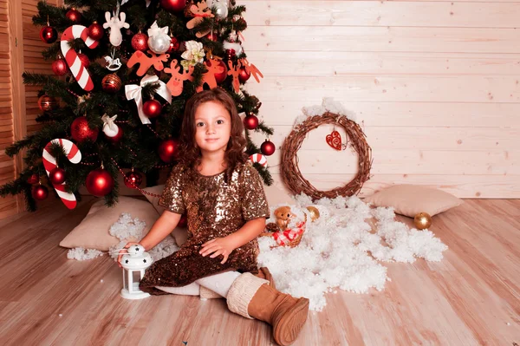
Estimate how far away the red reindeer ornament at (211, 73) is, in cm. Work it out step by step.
Opposite edges: (212, 58), (201, 91)
True size ≈ 14.4 cm
Size in the image = √((212 − 201)² + (91 − 58)²) = 35 px
Focal length ≈ 510 px
Distance from the camera = focal length × true size / size in the image = 510 × 14.4 / 35 = 209.8 cm
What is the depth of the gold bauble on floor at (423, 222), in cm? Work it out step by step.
Opposite edges: (413, 221), (431, 221)
True size ≈ 8.7 cm
Size in the image = 431 − 413 = 18 px
Distance from the camera = focal length × true size / size in the image = 510 × 8.7 / 18 = 246.5 cm
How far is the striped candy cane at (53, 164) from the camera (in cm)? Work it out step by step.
Opposite edges: (72, 141), (66, 206)
True size ≈ 25.5 cm
Size in the image = √((72 − 66)² + (206 − 141)²) = 65 px
Distance from the camera = focal length × true size / size in the image = 510 × 25.5 / 65 = 200.1 cm
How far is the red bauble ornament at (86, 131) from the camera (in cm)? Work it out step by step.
Opposite edges: (70, 131), (98, 131)
True size ≈ 10.8 cm
Size in the image = 98 − 70 = 28 px
Distance from the camera = focal length × true size / size in the image = 510 × 10.8 / 28 = 196.7 cm
